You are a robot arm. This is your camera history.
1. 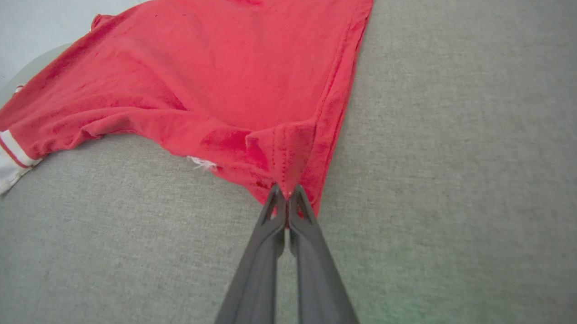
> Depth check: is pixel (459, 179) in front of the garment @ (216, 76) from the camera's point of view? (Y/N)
Y
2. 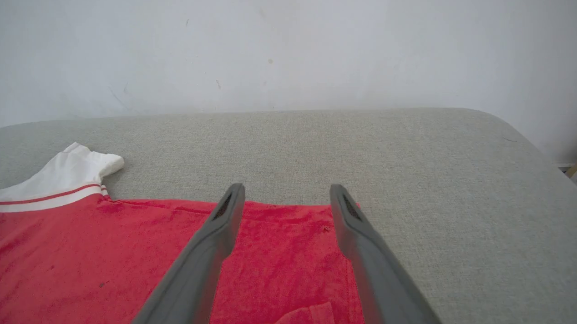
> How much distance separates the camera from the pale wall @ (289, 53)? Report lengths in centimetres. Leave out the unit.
46.8
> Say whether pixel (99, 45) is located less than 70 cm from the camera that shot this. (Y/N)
Y
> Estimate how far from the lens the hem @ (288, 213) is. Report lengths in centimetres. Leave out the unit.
23.5
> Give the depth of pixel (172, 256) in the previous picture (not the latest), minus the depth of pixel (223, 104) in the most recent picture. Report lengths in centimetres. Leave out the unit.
-42.7
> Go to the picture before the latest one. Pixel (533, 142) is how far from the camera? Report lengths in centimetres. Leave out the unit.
11.7
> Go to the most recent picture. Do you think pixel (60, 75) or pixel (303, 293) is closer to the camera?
pixel (303, 293)
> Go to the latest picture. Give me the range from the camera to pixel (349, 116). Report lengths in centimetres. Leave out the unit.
39.8
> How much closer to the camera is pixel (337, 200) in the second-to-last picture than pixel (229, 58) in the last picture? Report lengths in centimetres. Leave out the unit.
35.2
